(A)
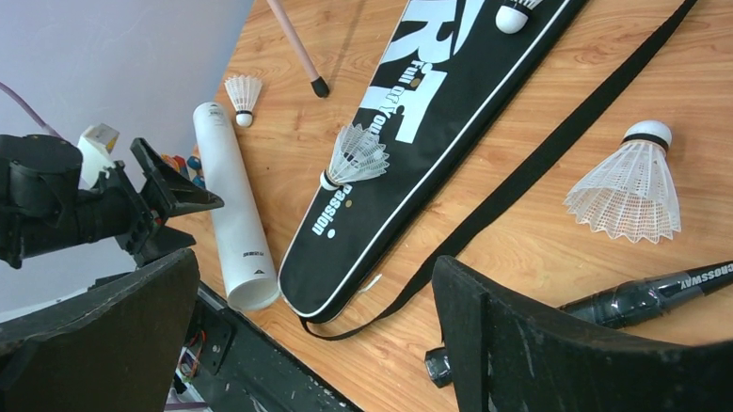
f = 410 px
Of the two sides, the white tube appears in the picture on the left.
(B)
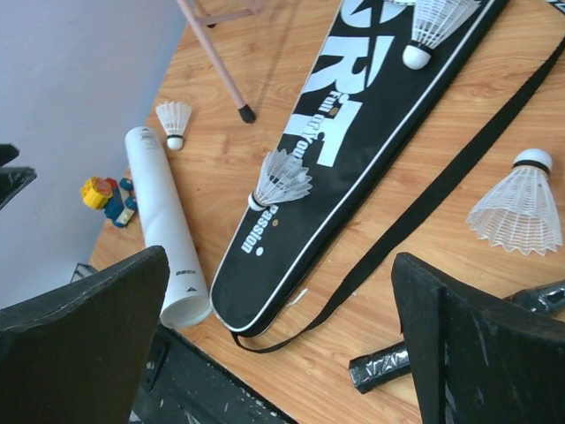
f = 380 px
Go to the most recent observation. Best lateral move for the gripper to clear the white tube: right.
